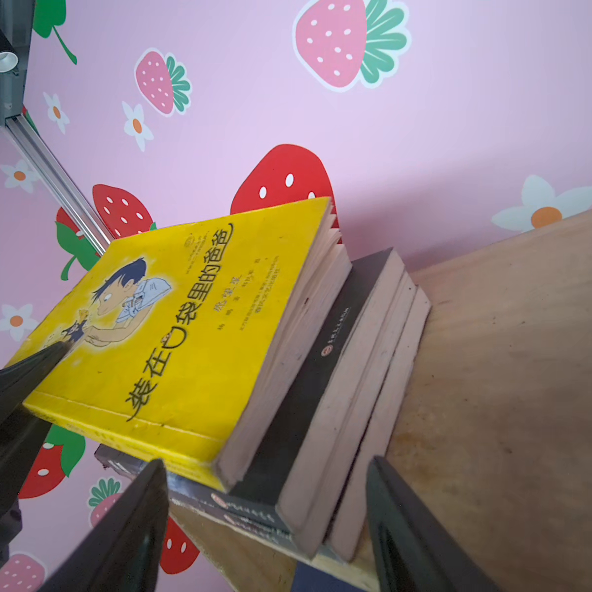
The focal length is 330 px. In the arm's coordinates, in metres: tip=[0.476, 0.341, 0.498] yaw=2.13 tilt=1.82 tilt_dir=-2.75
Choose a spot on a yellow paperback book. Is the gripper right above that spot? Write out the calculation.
Yellow paperback book: pixel (189, 329)
Spot straight below the gripper: below the image
Error right in the image: about -0.016 m
Error up in the image: about 0.061 m
Image right, in the arm's axes = (cos(yaw), sin(yaw)) = (cos(2.13), sin(2.13)) = (-0.531, 0.848)
Image up, in the arm's axes = (-sin(yaw), cos(yaw)) = (-0.848, -0.531)
Move = error right * image right + error up * image up = -0.016 * (-0.531, 0.848) + 0.061 * (-0.848, -0.531) = (-0.043, -0.046) m
New position = tip + move = (0.476, 0.341) + (-0.043, -0.046) = (0.433, 0.295) m
Distance to move = sqrt((-0.043)^2 + (-0.046)^2) = 0.063 m
Lined up (within 0.02 m)? 0.063 >= 0.02, so no
